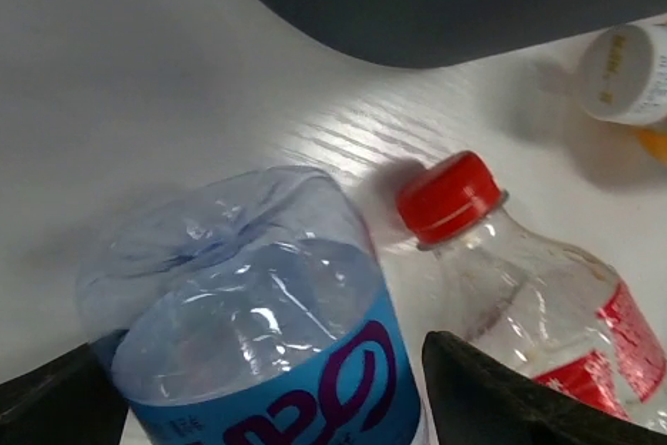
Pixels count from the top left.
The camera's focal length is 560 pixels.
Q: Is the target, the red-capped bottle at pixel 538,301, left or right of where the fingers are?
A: right
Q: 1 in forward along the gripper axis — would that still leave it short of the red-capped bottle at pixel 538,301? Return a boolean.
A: false
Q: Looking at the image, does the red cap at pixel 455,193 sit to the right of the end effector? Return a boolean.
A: true
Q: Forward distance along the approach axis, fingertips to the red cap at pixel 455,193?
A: 39 mm
